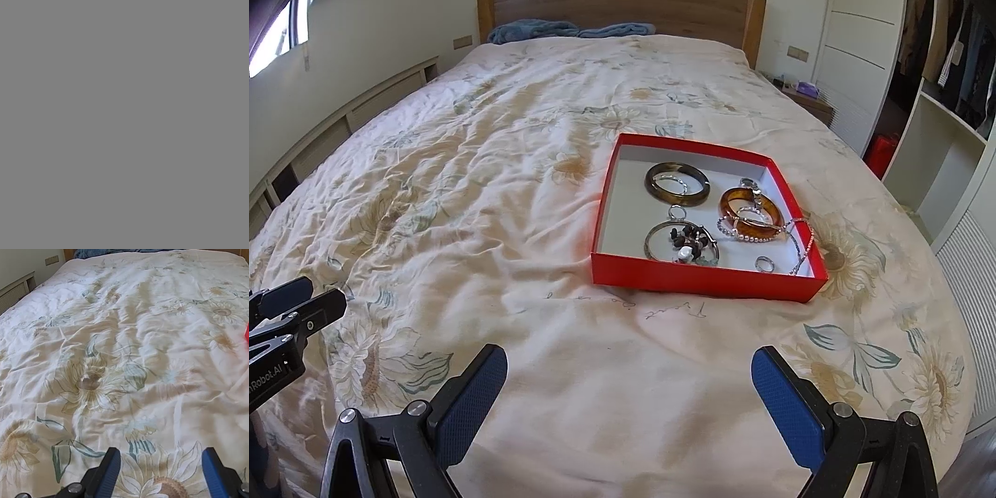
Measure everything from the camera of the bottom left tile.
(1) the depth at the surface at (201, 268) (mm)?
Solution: It's roughly 941 millimetres from the lens.
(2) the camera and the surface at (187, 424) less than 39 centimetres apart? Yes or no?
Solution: yes
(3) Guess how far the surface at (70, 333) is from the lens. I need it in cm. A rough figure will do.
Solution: Maybe 42 centimetres.
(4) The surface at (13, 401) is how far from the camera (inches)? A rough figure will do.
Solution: Somewhere near 12 inches.
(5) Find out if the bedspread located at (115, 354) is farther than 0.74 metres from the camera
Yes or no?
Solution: no
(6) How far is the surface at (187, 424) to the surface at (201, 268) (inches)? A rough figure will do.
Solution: approx 42 inches
